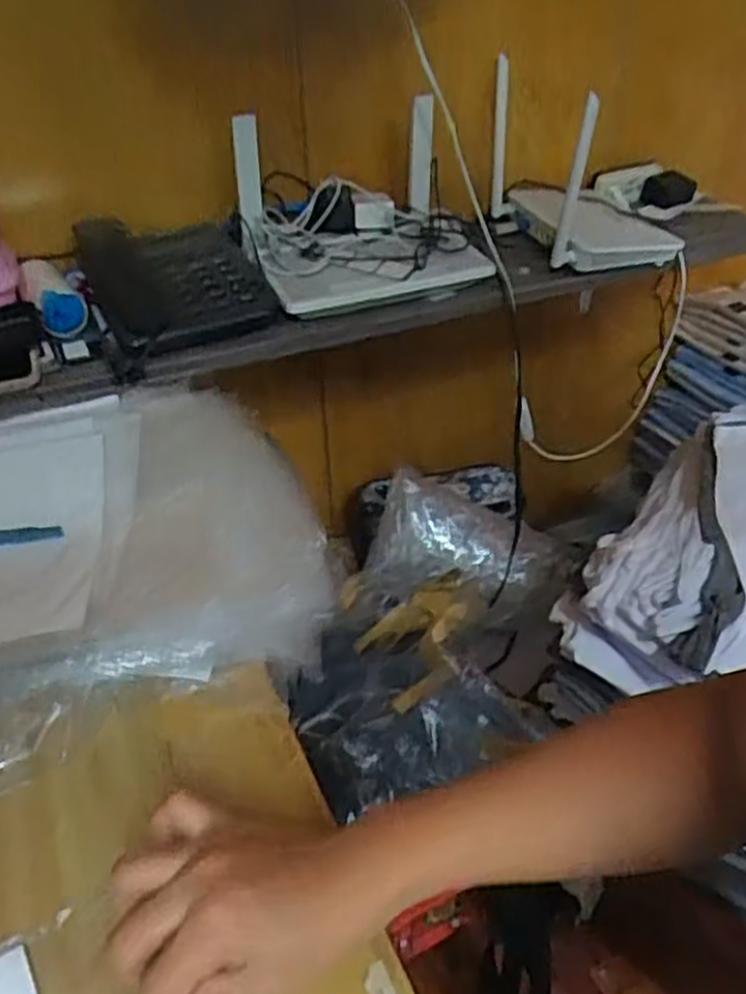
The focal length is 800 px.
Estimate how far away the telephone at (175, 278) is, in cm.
77.4
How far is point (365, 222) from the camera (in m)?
0.738
